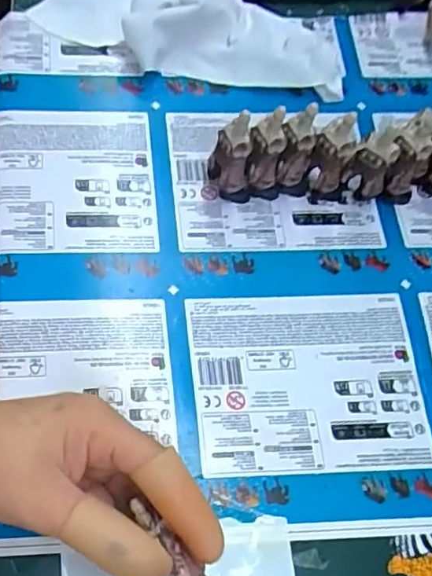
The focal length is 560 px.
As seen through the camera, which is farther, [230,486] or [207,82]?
[207,82]

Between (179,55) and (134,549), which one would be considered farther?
(179,55)

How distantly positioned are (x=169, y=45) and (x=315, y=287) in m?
0.195

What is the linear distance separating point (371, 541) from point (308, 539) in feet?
0.112

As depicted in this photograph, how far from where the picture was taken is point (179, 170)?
0.387 metres

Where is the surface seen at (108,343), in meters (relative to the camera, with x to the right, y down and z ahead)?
(-0.064, 0.034, 0.320)

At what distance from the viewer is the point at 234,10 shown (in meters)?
0.446

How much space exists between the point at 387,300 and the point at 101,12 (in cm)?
28.2

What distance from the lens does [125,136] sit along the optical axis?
389 millimetres

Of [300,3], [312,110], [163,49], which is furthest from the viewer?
[300,3]

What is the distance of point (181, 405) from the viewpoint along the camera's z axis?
314 mm

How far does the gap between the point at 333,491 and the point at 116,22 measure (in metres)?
0.346

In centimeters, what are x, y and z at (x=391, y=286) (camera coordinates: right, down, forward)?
(10.4, 0.4, 38.1)

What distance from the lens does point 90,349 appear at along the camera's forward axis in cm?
31.5

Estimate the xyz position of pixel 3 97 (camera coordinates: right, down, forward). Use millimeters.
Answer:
(-148, -128, 385)

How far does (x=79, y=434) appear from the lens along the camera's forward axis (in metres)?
0.218

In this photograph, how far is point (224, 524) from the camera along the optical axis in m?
0.287

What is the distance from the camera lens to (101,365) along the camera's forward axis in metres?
0.311

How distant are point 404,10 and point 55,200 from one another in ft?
1.010

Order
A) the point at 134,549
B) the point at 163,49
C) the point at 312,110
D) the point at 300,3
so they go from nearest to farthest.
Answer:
1. the point at 134,549
2. the point at 312,110
3. the point at 163,49
4. the point at 300,3

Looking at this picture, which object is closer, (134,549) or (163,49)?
(134,549)

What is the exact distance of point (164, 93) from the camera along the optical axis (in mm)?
415

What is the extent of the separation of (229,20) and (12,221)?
0.215 m
